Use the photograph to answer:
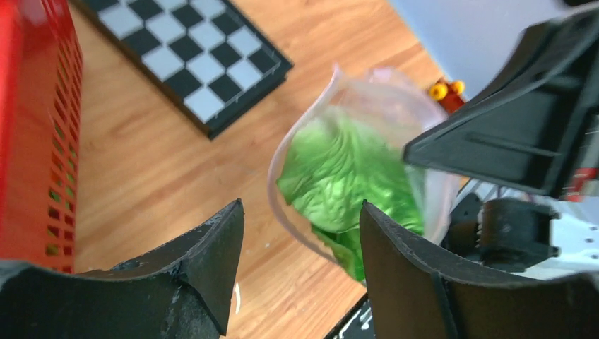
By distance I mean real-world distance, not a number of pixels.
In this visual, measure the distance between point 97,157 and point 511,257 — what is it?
511 mm

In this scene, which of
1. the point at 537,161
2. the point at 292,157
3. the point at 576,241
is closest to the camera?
the point at 537,161

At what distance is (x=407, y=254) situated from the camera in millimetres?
86

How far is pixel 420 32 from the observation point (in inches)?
26.14

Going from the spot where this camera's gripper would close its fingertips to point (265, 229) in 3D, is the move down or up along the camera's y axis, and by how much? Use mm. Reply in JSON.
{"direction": "down", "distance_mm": 57}

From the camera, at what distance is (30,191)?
20.0 cm

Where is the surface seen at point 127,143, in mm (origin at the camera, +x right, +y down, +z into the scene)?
(-217, -36, 370)

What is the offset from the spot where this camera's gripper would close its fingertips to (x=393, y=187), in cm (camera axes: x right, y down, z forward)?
(6.0, -0.7, 5.3)

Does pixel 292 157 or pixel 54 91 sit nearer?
pixel 292 157

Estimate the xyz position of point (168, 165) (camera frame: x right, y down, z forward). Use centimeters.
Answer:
(-17.0, -0.8, 38.0)

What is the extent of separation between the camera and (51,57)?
0.831ft

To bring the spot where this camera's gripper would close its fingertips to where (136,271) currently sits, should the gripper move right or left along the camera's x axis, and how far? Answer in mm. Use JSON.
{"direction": "left", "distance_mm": 36}

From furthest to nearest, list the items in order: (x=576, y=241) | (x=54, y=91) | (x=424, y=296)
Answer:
(x=576, y=241)
(x=54, y=91)
(x=424, y=296)

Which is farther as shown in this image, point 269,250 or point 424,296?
point 269,250

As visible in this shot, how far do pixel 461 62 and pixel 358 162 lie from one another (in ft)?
1.853

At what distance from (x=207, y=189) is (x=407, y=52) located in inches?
17.87

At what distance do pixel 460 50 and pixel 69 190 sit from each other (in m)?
0.699

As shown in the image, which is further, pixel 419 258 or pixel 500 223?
pixel 500 223

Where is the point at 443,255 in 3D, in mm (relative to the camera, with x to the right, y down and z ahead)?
(39, 24, 86)

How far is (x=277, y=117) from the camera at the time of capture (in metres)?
0.450

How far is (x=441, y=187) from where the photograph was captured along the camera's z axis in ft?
0.644

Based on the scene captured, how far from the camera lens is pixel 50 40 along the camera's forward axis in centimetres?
25.2

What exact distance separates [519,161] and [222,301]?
180mm

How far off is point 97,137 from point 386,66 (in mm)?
467

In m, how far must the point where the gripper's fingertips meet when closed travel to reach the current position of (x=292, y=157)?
0.085

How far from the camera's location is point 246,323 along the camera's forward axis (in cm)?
36.2

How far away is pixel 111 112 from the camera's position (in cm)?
37.3
